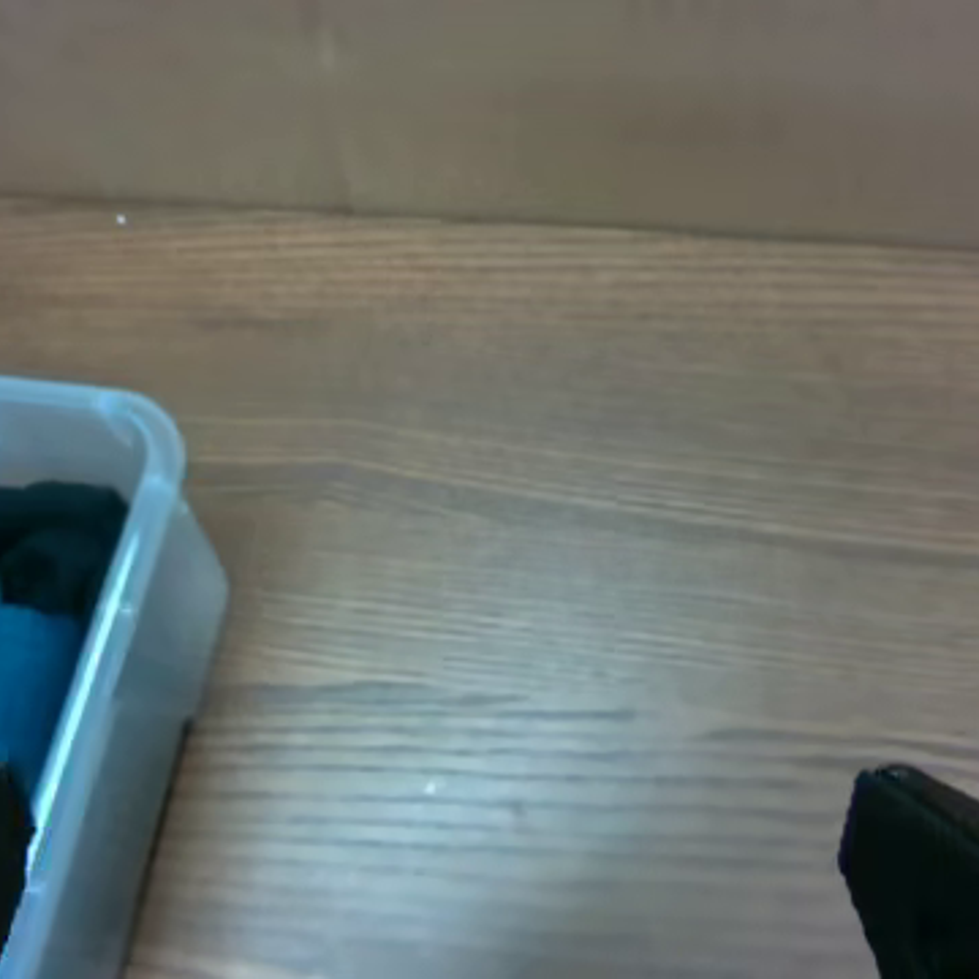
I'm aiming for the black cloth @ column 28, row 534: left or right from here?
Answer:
left
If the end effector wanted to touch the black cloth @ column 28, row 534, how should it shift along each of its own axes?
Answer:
left by 157 millimeters, down by 85 millimeters and forward by 225 millimeters
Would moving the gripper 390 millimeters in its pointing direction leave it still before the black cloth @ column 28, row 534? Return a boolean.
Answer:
false
